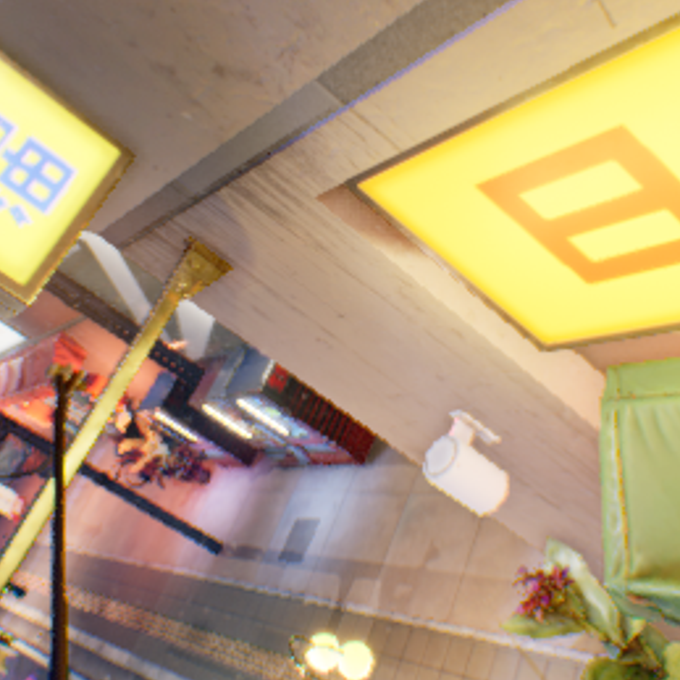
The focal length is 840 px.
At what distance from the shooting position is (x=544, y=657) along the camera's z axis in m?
8.35

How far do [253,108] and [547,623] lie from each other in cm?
400

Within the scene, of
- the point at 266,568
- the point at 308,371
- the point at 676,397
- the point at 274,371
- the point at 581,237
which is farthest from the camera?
the point at 266,568

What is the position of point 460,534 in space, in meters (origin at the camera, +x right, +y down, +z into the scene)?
(1.43, 2.20, 10.22)

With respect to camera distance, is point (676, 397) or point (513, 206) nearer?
point (513, 206)

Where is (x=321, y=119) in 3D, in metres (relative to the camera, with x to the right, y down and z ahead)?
(-0.07, -0.86, 3.14)

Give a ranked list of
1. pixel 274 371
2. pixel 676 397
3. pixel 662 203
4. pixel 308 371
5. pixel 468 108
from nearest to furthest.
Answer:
pixel 468 108
pixel 662 203
pixel 676 397
pixel 308 371
pixel 274 371

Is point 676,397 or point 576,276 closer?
point 576,276

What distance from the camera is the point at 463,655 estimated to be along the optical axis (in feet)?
30.1

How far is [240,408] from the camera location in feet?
42.2

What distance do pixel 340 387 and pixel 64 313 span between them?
1230 centimetres

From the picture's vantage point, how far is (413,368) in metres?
4.73

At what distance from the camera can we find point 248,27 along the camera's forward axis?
9.36 ft

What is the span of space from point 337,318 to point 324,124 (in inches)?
62.6

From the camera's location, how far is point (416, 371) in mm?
4747

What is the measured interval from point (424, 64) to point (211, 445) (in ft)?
43.6

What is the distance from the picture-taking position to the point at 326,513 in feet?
41.9

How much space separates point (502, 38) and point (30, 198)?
223 centimetres

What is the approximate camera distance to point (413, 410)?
17.3 feet

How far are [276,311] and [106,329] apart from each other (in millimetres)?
11131

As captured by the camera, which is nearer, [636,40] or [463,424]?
[636,40]

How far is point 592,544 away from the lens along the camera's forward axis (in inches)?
236

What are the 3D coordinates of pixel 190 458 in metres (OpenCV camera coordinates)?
(-2.98, 2.23, 17.20)
